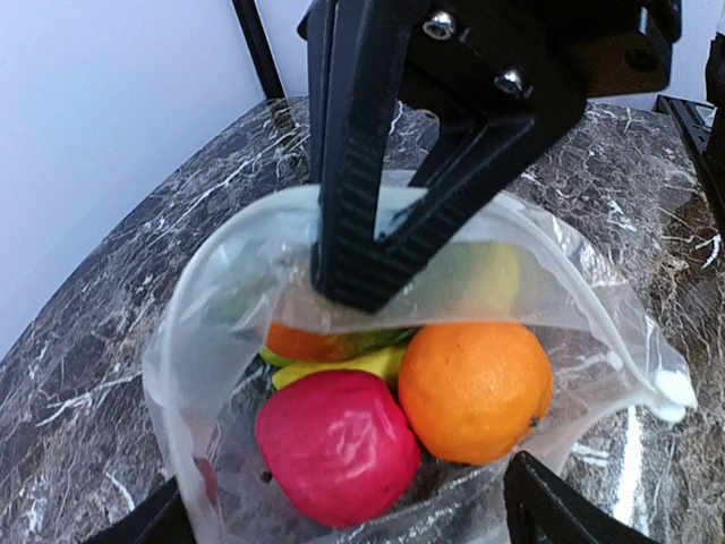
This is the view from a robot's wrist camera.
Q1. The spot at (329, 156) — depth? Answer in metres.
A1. 0.076 m or so.

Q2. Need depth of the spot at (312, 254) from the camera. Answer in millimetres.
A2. Maybe 84 mm.

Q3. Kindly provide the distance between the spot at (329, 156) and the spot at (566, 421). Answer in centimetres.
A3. roughly 20.0 cm

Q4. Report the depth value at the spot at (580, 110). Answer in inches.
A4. About 3.2 in.

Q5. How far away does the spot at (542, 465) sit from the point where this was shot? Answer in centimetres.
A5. 7.7 cm.

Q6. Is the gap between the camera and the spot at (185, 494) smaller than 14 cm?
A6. yes

